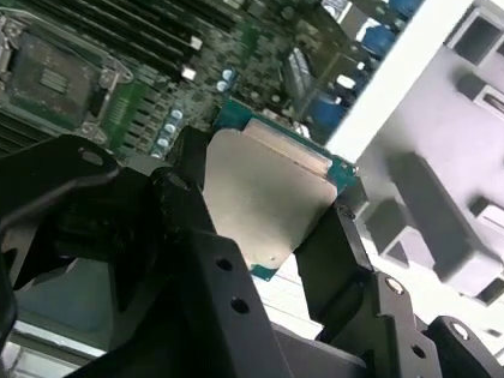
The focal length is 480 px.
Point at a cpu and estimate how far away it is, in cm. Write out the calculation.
Location: (271, 197)
Opposite edges: (206, 147), (310, 230)
Apparent size = sqrt((310 - 206)^2 + (230 - 147)^2) = 133 px
Real size ≈ 4.2 cm
Distance = focal length * real size / apparent size = 480 * 4.2 / 133 = 15.2 cm
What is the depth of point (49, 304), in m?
0.484
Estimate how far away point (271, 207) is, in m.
0.146
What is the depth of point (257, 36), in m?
0.334
